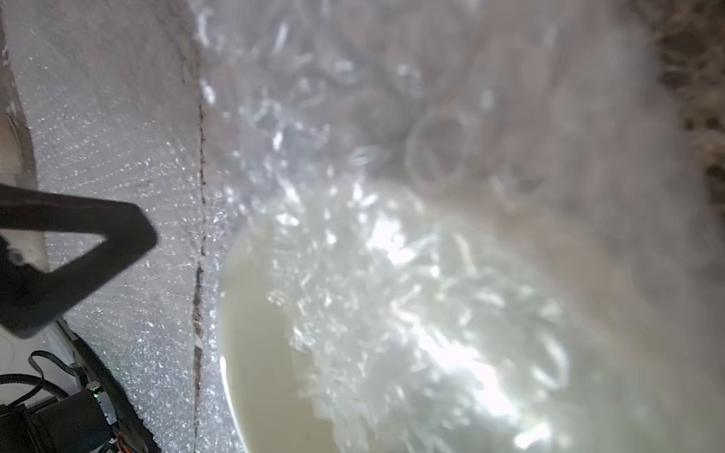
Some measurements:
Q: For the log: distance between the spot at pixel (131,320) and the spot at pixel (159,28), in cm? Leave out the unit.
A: 23.4
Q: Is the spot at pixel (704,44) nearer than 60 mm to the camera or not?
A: No.
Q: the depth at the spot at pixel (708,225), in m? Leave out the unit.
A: 0.088
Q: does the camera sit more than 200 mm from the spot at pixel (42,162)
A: Yes.
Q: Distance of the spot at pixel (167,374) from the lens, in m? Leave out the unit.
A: 0.313
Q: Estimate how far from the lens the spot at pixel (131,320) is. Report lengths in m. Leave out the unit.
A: 0.337
